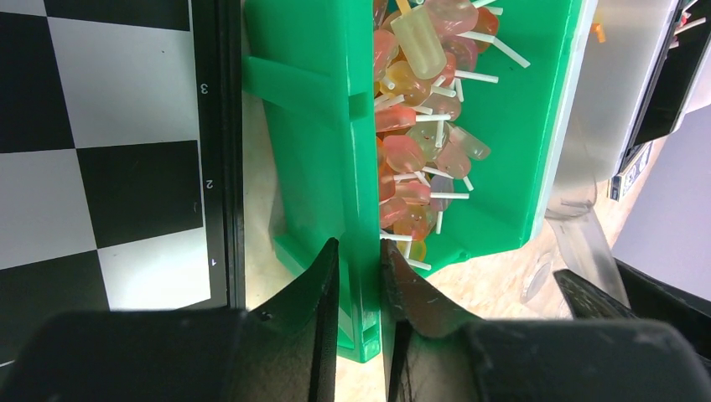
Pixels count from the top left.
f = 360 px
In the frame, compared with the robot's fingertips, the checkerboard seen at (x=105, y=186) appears higher.
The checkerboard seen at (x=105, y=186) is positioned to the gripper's left.
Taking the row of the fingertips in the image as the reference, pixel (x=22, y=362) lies below it.
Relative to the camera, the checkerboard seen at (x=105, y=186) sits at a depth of 116 mm.
